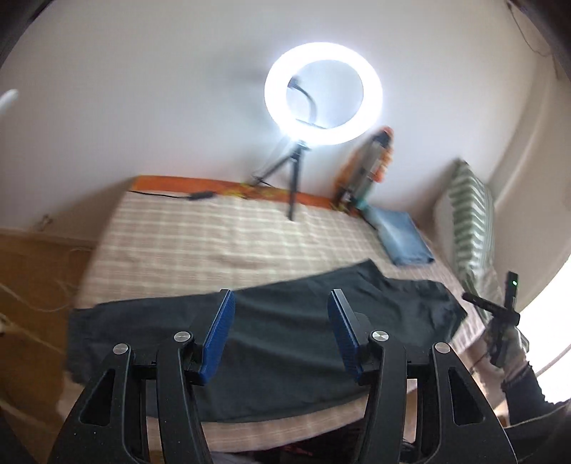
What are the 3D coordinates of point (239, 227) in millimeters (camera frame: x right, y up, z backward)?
(-95, 16, -501)

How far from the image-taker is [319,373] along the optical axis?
29.7 centimetres

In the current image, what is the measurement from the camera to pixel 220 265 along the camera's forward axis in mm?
407

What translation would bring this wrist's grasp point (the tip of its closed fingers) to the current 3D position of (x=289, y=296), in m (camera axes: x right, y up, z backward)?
(0.016, -0.079, -0.261)

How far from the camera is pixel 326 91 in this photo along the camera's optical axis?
19.11 inches

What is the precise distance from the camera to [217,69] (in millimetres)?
406

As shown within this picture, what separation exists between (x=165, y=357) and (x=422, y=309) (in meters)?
0.619

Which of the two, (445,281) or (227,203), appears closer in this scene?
(227,203)

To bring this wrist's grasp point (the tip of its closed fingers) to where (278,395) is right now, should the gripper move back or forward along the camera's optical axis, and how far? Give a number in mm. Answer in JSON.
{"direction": "forward", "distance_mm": 124}

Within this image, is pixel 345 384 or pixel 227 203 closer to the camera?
pixel 345 384

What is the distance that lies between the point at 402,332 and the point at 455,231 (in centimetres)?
70.3

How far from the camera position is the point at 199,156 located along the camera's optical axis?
56.6 centimetres

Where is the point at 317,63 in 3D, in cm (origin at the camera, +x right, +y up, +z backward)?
(9.3, 43.3, -42.1)

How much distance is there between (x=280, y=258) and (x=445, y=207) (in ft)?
2.853

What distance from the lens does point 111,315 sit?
248 millimetres

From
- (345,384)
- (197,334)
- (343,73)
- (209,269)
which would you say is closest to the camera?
(197,334)

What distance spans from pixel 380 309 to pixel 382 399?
46.4 centimetres

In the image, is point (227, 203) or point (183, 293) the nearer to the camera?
point (183, 293)

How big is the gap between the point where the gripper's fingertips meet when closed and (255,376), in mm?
223

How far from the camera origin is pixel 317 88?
1.564 ft

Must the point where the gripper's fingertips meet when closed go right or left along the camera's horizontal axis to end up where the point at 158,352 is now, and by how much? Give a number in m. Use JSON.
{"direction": "left", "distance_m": 0.045}

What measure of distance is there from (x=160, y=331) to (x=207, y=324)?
257 mm

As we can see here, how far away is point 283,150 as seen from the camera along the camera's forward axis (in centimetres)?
61.3

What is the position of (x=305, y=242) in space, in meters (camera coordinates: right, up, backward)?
(0.060, -0.020, -0.537)

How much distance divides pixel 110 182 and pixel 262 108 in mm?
523

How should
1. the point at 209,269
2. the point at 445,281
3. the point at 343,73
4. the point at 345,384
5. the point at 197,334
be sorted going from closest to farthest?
the point at 197,334, the point at 345,384, the point at 209,269, the point at 343,73, the point at 445,281

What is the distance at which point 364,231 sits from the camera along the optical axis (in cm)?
67.9
